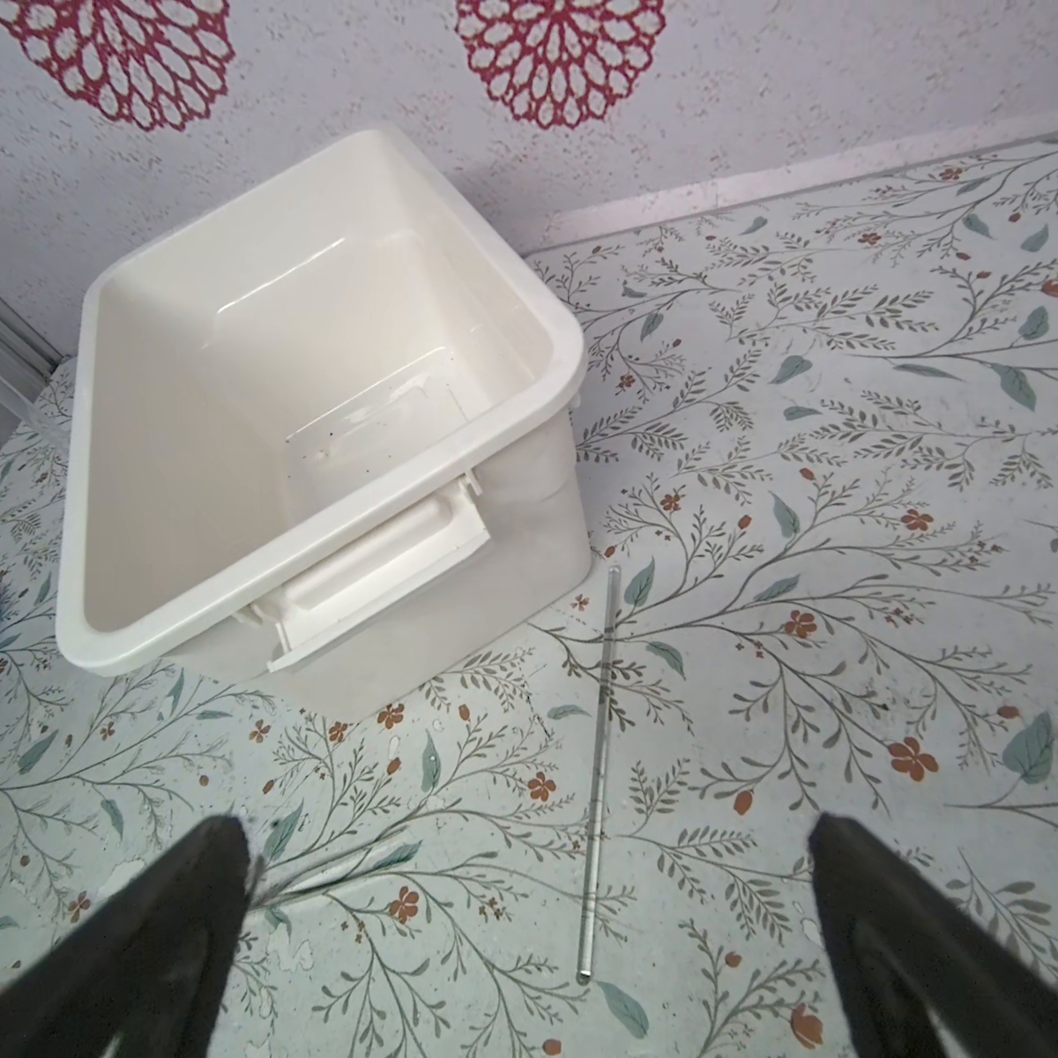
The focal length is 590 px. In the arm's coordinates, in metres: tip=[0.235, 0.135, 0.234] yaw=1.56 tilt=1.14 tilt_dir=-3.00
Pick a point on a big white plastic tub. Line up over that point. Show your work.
Big white plastic tub: pixel (329, 519)
Spot straight below the gripper: (685, 936)
Error right in the picture ≈ -0.094 m
Error up in the picture ≈ 0.117 m
Picture right, in the arm's axes = (cos(yaw), sin(yaw)) = (cos(1.56), sin(1.56)) = (0.011, 1.000)
Picture up, in the arm's axes = (-sin(yaw), cos(yaw)) = (-1.000, 0.011)
Move = error right * picture right + error up * picture up = -0.094 * (0.011, 1.000) + 0.117 * (-1.000, 0.011) = (-0.118, -0.093) m
Goal = tip + move = (0.235, 0.135) + (-0.118, -0.093) = (0.117, 0.042) m
Distance to move = sqrt((-0.118)^2 + (-0.093)^2) = 0.150 m
Already lined up (within 0.02 m)? 0.150 >= 0.02, so no
